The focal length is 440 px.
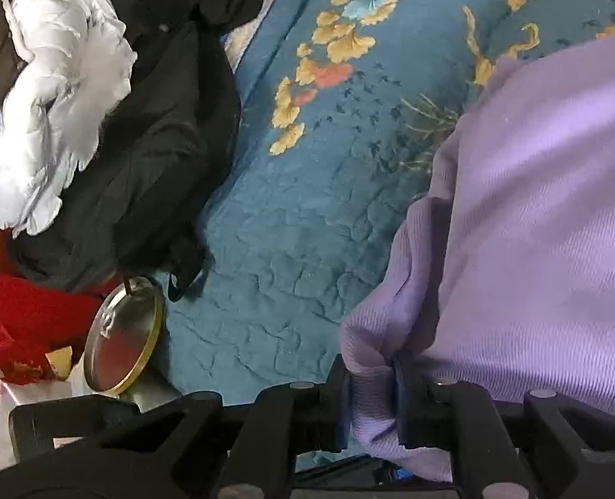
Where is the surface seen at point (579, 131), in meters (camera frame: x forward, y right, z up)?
(0.142, 0.100, 0.045)

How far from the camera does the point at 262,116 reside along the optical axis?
0.517m

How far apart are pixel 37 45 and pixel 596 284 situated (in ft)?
2.150

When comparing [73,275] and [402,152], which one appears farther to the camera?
[73,275]

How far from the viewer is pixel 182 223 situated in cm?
50.1

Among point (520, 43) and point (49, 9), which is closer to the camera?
point (520, 43)

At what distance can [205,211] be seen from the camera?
51.6 centimetres

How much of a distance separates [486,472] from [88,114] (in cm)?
64.5

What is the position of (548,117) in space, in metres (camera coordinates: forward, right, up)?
(0.151, 0.092, 0.052)

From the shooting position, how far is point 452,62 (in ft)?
1.272

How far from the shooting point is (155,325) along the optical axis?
0.487 metres

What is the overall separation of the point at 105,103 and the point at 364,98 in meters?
0.390

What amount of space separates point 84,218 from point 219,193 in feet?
0.708

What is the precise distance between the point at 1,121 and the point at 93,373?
35.7 cm

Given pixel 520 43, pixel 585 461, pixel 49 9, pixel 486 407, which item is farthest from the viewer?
pixel 49 9

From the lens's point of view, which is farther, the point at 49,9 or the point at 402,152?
the point at 49,9

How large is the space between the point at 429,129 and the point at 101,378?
0.471 meters

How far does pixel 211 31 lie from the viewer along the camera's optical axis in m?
0.600

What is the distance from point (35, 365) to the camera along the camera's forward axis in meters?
0.553

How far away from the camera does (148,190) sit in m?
0.499

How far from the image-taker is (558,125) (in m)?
0.147

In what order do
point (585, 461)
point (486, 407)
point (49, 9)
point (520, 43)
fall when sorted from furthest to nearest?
point (49, 9)
point (520, 43)
point (486, 407)
point (585, 461)

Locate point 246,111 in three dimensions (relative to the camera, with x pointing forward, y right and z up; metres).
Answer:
(0.552, -0.080, 0.175)
